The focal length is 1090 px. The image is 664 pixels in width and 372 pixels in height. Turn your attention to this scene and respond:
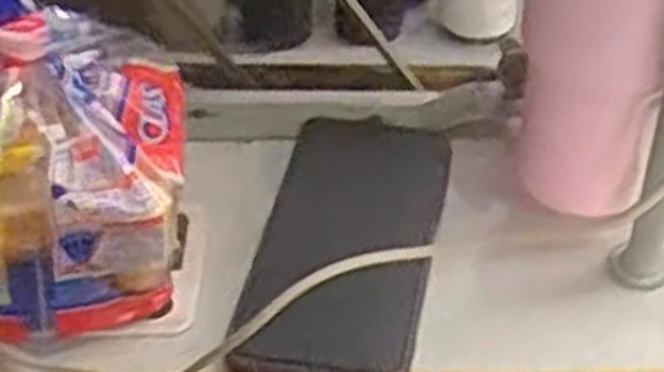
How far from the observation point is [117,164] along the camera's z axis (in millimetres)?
457

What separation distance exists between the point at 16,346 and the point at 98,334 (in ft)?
0.107

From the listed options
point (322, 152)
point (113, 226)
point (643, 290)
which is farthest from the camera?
point (322, 152)

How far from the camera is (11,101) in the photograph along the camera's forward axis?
1.474 feet

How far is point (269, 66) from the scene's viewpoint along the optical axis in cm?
64.2

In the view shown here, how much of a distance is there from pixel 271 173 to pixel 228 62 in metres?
0.107

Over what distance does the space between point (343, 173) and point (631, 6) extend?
170 millimetres

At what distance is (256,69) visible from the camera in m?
0.641

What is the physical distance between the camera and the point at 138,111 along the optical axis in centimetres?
47.7

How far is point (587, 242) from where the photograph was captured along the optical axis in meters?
0.524

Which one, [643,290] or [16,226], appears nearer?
[16,226]

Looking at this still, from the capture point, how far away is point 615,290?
505 millimetres

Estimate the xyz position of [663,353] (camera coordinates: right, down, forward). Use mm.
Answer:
(149, 76, 481)

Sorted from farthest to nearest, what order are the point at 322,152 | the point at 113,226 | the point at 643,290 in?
the point at 322,152 → the point at 643,290 → the point at 113,226

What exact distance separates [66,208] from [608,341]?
242mm

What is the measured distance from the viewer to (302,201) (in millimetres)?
536

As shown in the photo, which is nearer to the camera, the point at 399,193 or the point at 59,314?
the point at 59,314

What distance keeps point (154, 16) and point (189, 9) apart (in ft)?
0.068

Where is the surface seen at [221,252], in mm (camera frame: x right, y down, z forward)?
(-51, 32, 523)

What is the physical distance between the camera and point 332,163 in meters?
0.560

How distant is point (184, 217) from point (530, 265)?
6.59 inches

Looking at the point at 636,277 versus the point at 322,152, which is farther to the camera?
the point at 322,152

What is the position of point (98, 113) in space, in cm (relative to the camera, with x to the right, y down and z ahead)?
(-9.6, -3.0, 46.5)
